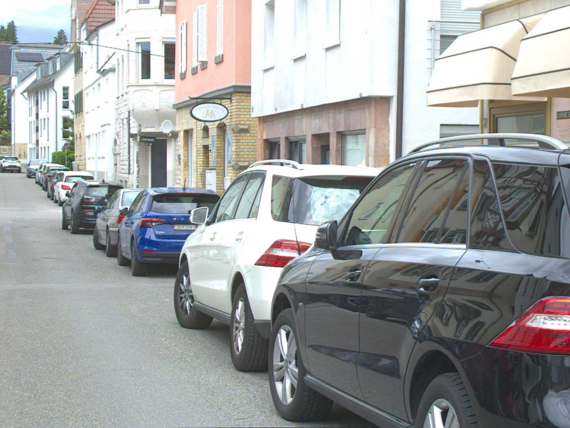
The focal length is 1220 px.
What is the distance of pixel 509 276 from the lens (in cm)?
466

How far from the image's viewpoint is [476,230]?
5.34 m

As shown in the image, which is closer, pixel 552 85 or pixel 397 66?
pixel 552 85

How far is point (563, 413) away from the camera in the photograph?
14.6 ft

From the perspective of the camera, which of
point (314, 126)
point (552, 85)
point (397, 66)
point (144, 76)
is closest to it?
point (552, 85)

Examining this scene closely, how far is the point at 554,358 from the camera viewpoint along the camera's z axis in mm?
4464

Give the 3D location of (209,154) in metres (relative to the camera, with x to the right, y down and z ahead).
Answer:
(-2.30, -1.81, 37.25)

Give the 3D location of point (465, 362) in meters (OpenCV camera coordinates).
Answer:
(0.72, 0.59, 4.92)

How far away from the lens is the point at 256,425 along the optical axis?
8028 millimetres

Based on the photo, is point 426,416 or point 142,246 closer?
point 426,416

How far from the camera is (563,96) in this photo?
12292 millimetres

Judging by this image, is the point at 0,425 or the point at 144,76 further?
the point at 144,76

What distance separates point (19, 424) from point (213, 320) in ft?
16.1

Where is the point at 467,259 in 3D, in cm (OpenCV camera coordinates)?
(80, 20, 536)

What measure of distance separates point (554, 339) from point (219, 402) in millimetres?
4715

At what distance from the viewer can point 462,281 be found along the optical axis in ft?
16.8

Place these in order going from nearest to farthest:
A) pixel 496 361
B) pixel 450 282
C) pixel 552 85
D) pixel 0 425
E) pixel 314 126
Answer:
pixel 496 361
pixel 450 282
pixel 0 425
pixel 552 85
pixel 314 126

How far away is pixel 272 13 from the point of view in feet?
89.1

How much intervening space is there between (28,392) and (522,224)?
201 inches

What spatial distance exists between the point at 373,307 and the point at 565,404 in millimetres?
1850

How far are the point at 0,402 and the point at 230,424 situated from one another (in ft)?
5.78

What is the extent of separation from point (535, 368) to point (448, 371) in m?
0.99

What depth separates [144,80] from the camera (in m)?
53.4
